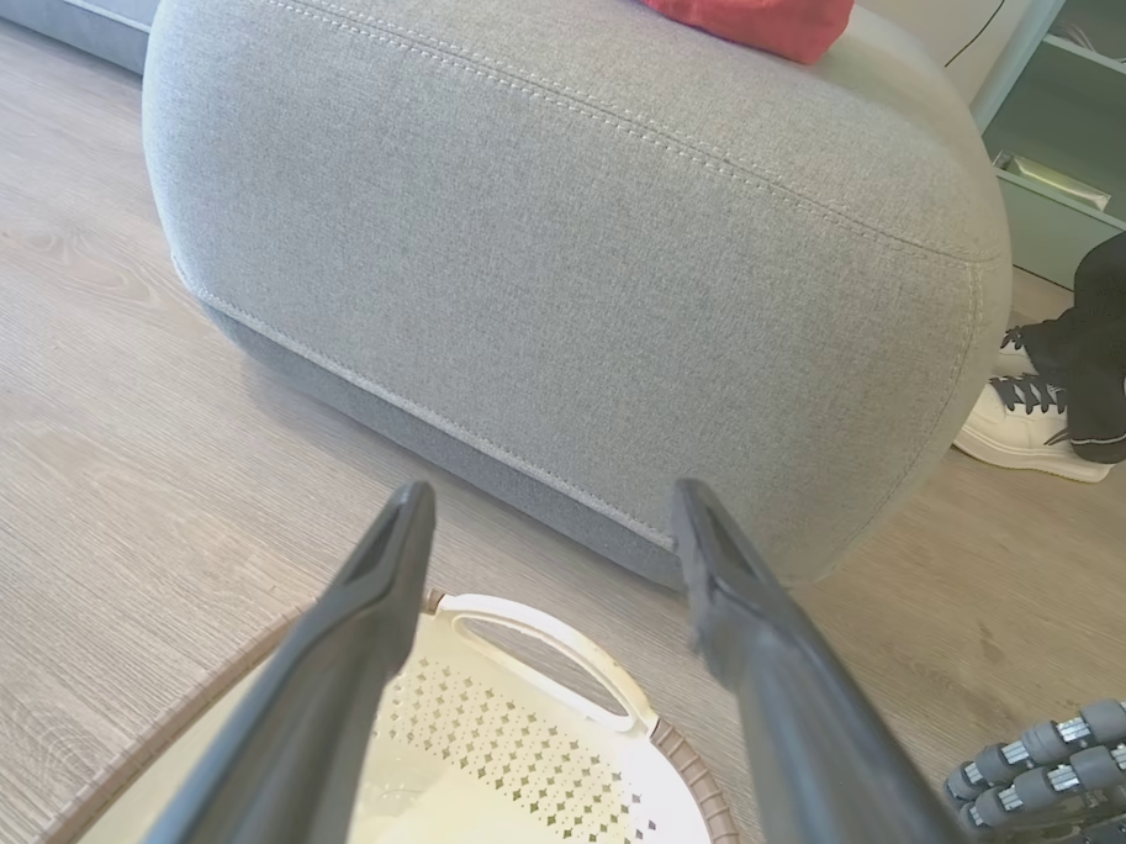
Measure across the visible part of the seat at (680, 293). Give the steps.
Real size ≈ 53.9 cm
Edge pixels: (193, 293), (1010, 293)
Apparent size = 1010 - 193 = 817 px
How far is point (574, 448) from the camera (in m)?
0.383
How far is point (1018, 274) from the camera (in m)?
1.348
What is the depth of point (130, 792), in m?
0.216
